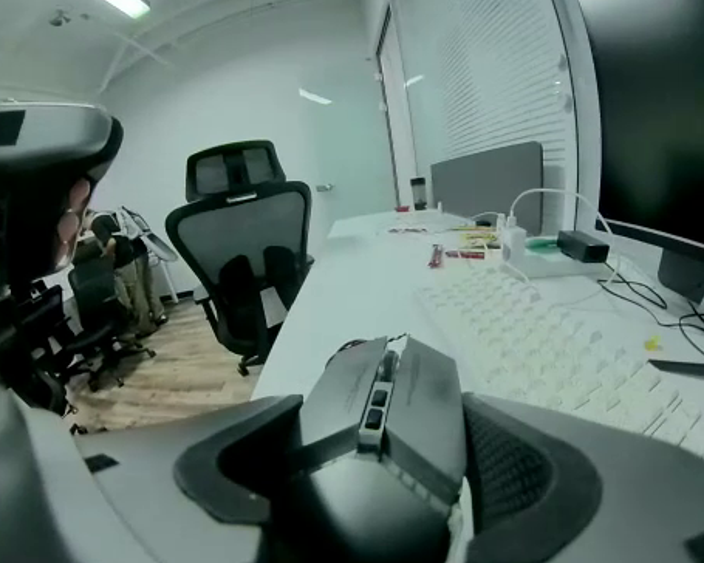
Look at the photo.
What's the depth to the dark grey computer mouse? Answer in a sentence. -> It's 7.1 centimetres away.
How far does the spot at <577, 203> lie from the point of view of this shot? Tell me briefly. -> Roughly 35.4 centimetres.
Please report the distance between the lens and the spot at <387, 160>. Tell me briefly. -> Close to 231.0 centimetres.
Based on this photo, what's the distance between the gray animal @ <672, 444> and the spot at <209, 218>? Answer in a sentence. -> I'd need a view that shows the gray animal, and this one doesn't.
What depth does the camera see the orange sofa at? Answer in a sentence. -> I can't see the orange sofa here.
